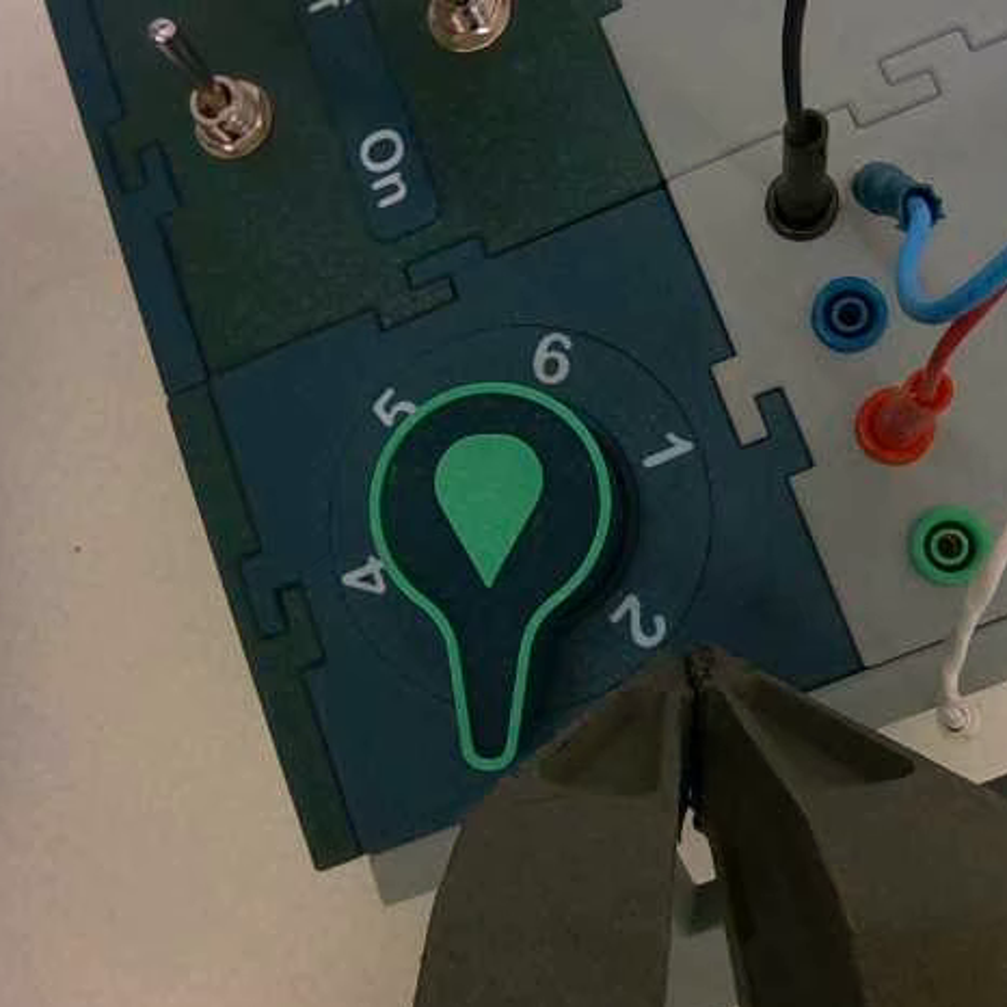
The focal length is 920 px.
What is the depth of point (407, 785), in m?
0.171
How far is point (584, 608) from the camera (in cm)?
17.0
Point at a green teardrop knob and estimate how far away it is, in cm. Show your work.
Location: (493, 554)
Endpoints: (416, 604), (612, 523)
Size in pixels = sqrt((612 - 416)^2 + (604 - 523)^2) = 212 px
Physical size: about 3.5 cm
Distance from the camera = focal length * physical size / size in pixels = 920 * 3.5 / 212 = 15.2 cm
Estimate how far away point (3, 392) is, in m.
0.289
